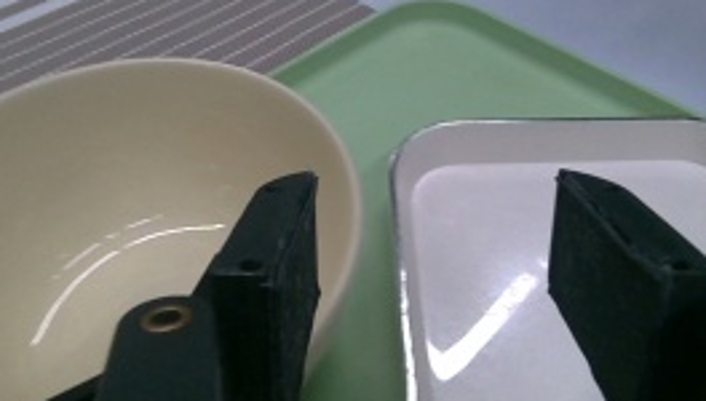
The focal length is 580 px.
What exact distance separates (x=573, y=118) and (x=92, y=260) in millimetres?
193

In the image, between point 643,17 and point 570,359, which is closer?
point 570,359

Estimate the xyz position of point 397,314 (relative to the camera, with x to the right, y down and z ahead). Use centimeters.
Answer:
(1.5, 3.8, 19.6)

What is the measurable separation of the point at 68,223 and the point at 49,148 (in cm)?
2.7

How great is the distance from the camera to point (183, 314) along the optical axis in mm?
70

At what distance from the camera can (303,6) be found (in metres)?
0.324

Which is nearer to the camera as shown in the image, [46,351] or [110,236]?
[46,351]

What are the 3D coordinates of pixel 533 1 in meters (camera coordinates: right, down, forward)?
(0.106, -0.117, 0.332)

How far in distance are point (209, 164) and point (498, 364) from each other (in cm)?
11.5

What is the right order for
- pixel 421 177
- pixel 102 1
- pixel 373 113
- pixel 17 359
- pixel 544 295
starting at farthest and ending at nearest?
1. pixel 102 1
2. pixel 373 113
3. pixel 421 177
4. pixel 544 295
5. pixel 17 359

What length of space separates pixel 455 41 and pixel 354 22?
0.057 m

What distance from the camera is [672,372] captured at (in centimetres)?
7.0

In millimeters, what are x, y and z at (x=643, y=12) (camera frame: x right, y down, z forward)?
(168, -109, 326)

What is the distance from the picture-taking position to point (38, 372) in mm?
180

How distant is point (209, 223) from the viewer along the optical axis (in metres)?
0.210

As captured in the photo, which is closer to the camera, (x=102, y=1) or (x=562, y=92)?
(x=562, y=92)

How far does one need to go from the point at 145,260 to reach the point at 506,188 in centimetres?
14.0

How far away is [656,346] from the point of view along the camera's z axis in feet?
0.227

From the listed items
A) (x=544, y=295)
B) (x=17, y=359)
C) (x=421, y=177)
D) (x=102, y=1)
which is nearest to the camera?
(x=17, y=359)

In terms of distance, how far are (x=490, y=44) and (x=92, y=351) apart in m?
0.228

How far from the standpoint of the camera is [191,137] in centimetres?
19.1

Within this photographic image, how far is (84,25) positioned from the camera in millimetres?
309

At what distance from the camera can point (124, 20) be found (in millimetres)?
313
